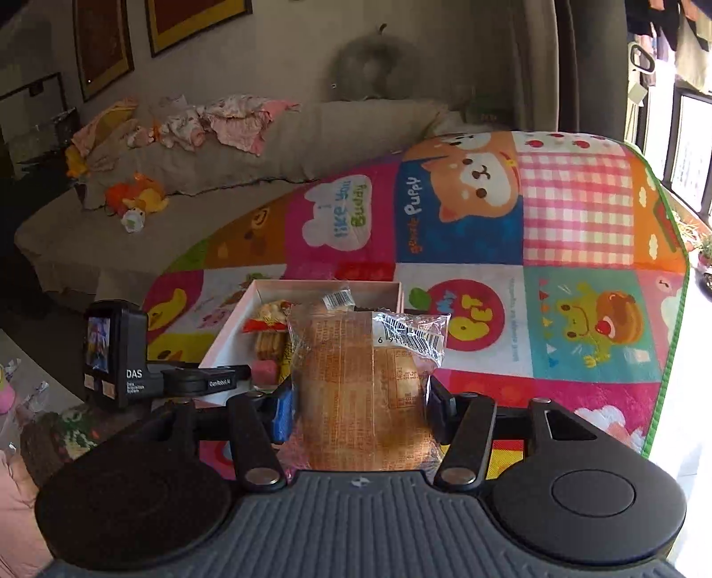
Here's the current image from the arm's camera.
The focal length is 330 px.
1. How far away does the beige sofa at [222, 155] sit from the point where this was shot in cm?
119.1 centimetres
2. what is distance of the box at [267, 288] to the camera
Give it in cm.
43.3 centimetres
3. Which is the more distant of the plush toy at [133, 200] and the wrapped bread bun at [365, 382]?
the plush toy
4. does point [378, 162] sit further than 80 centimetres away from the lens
no
